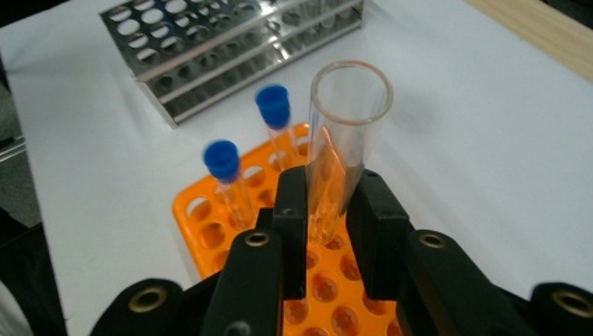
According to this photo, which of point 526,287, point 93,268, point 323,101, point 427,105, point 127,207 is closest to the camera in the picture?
point 323,101

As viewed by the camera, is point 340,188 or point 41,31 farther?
point 41,31

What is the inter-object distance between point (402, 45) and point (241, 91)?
0.184 metres

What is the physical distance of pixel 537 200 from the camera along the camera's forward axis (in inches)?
9.58

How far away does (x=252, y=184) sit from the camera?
221 mm

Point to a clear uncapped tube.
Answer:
(347,132)

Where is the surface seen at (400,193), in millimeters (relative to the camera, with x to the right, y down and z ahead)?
(88, 22, 256)

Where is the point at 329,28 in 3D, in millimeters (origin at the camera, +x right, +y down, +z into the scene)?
(36, -153, 334)

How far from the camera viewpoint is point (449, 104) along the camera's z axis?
0.962ft

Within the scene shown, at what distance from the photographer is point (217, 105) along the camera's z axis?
31.7cm

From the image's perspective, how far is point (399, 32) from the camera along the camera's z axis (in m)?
0.343

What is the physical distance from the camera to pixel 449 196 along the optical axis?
0.825 feet

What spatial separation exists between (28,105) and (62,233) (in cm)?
17.2

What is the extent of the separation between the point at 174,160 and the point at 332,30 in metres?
0.218

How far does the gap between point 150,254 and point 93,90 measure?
0.212 m

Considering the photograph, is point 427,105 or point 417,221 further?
point 427,105

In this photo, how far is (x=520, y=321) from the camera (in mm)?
47

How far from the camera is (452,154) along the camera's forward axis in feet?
0.882
